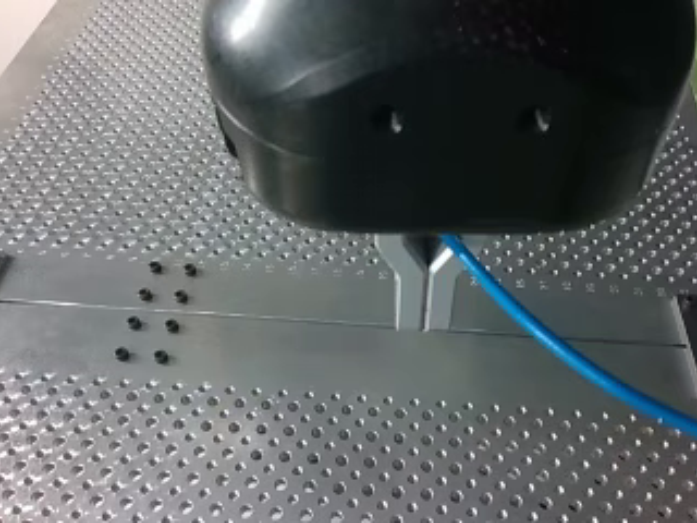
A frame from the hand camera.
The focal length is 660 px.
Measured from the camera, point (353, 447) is 0.470 m away.
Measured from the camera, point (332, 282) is 0.570 m away.
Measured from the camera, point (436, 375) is 0.506 m away.
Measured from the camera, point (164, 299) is 0.559 m away.
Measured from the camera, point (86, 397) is 0.497 m away.
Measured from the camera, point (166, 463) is 0.461 m away.
